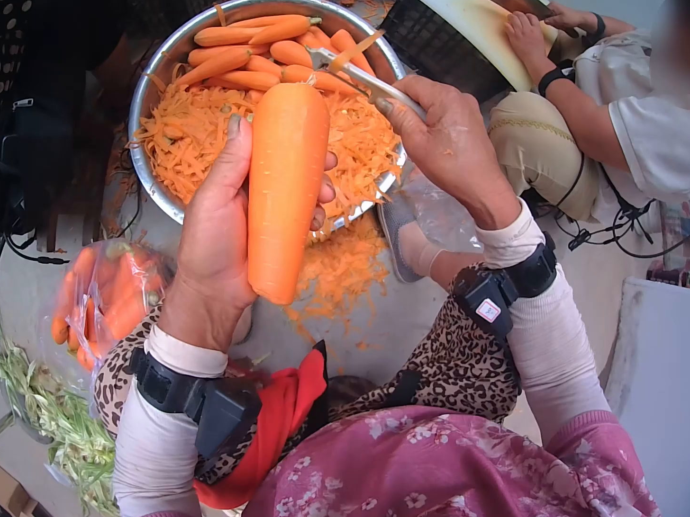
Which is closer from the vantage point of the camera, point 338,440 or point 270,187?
point 270,187

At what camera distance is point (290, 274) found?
171 millimetres

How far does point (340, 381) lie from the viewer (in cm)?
64.7

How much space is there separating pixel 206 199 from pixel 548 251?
250 mm

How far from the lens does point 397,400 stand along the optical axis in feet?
1.269

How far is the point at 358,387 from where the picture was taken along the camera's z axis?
0.627m

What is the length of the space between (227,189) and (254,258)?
4.4cm

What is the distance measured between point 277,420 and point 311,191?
0.280 meters

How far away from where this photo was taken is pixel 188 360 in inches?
6.37

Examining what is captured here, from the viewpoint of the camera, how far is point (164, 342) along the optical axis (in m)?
0.157

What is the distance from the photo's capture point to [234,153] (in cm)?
15.0

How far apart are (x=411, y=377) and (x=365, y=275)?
1.002ft

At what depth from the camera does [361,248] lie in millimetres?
660

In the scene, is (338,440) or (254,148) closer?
(254,148)

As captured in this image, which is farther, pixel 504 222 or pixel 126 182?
pixel 126 182

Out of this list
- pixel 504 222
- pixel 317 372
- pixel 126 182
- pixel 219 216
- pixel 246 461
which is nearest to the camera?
pixel 219 216

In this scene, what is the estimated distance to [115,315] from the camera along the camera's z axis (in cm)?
37.2

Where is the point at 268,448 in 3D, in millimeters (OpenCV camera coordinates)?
(-87, 221, 277)

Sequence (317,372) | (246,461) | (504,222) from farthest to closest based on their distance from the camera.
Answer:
1. (317,372)
2. (246,461)
3. (504,222)

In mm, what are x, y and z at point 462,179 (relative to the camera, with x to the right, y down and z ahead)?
(83, -55, 189)

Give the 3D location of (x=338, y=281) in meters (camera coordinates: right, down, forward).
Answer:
(-0.015, 0.052, 0.658)

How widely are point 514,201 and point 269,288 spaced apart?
18.1 centimetres

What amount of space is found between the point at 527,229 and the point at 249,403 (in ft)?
0.755
